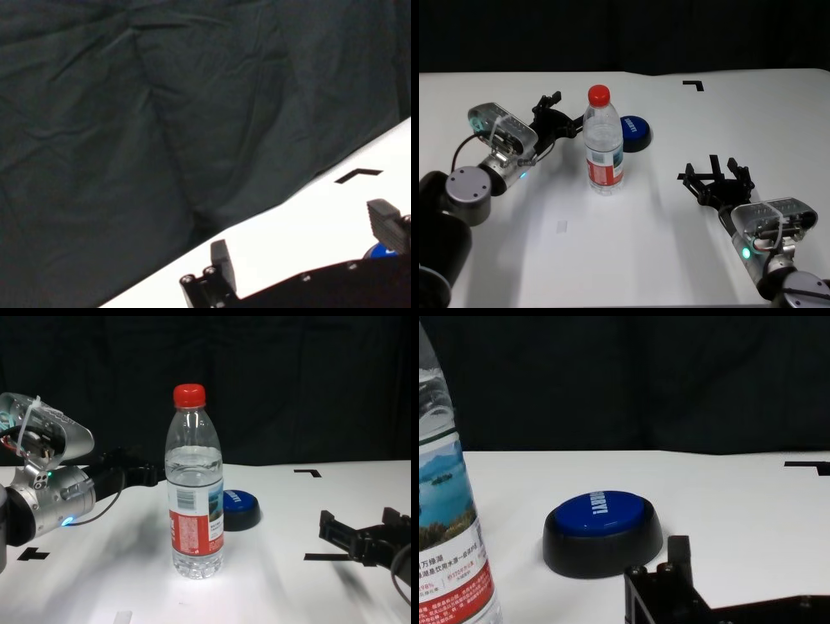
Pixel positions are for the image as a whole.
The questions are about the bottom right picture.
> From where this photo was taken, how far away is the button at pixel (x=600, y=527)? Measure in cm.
33.7 cm
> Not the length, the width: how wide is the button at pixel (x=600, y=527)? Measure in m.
0.084 m
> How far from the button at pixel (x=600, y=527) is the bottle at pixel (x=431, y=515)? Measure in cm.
12.9 cm
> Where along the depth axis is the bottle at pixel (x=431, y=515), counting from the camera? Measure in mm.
224 mm
